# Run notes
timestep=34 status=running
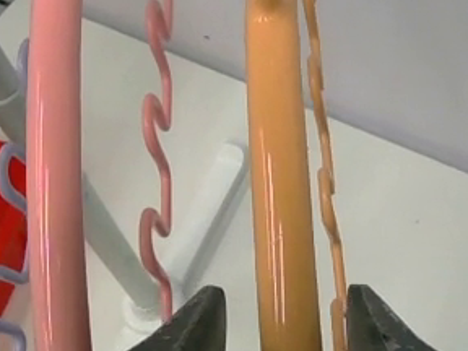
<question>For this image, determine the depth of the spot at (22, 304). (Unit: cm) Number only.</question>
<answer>63.0</answer>
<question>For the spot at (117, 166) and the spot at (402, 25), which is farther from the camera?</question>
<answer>spot at (117, 166)</answer>
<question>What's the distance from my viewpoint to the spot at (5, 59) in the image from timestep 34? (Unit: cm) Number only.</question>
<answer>28.9</answer>
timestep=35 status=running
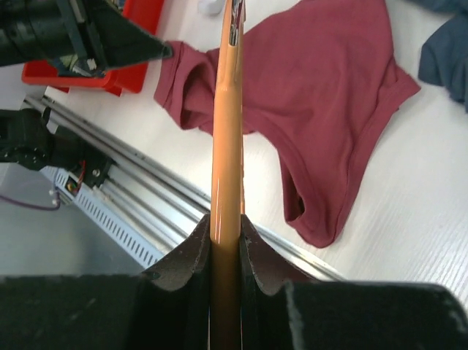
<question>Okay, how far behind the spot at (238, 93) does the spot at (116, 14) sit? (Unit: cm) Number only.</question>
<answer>18.5</answer>
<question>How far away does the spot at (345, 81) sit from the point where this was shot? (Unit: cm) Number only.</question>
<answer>30.9</answer>
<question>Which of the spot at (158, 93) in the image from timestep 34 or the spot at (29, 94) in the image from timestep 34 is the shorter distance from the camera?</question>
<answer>spot at (29, 94) in the image from timestep 34</answer>
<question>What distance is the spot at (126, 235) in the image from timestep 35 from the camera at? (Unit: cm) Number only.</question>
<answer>48.4</answer>
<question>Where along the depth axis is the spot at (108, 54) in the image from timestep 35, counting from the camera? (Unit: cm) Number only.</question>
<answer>32.3</answer>
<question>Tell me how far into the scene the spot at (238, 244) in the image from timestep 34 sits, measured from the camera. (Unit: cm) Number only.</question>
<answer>63.4</answer>
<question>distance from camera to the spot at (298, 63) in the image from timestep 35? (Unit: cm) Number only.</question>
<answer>34.2</answer>
